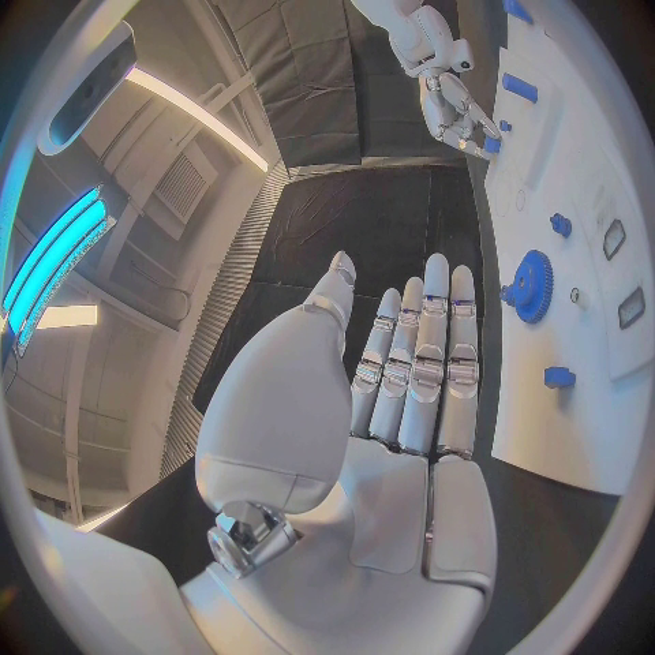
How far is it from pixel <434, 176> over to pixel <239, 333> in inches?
54.8 in
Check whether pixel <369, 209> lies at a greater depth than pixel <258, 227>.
no
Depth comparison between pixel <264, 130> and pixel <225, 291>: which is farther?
pixel <264, 130>
